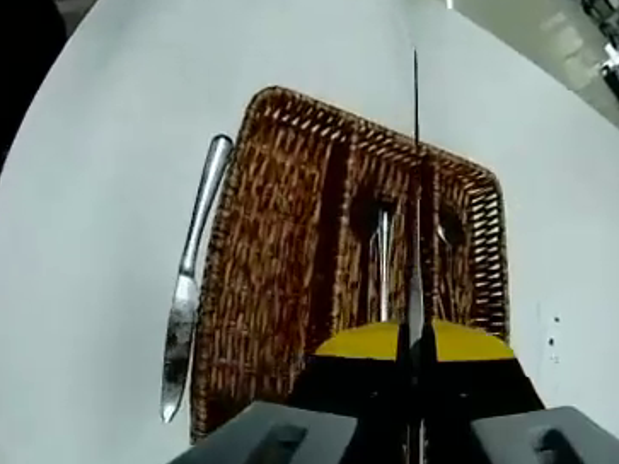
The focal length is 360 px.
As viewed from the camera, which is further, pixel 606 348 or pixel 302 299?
pixel 606 348

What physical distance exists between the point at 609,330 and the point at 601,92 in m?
3.619

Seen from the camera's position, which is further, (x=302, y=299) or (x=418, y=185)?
(x=418, y=185)

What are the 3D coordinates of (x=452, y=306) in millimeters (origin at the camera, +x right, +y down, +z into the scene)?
(131, 75, 320)

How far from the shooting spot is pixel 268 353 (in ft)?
0.844

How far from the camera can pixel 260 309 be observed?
0.865ft

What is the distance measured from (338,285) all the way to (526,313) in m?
0.261

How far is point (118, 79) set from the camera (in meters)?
0.263

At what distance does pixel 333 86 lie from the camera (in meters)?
0.341

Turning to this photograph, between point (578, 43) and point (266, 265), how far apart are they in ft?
14.123

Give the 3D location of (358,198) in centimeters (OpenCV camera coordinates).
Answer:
(4.4, -2.9, 31.4)

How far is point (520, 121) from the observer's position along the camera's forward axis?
450mm

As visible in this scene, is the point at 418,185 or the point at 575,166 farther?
the point at 575,166

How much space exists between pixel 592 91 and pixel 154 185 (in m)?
3.812

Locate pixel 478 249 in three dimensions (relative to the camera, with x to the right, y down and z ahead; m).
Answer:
(0.169, 0.022, 0.337)

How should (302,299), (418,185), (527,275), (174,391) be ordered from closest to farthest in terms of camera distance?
(174,391) < (302,299) < (418,185) < (527,275)

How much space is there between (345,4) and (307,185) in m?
0.249

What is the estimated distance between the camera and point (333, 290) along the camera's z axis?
0.805 feet

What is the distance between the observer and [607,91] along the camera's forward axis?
8.784ft

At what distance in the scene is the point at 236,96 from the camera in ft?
0.987

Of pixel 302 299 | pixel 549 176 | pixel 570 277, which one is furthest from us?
pixel 549 176

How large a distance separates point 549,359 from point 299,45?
471mm

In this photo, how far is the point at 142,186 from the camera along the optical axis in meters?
0.257
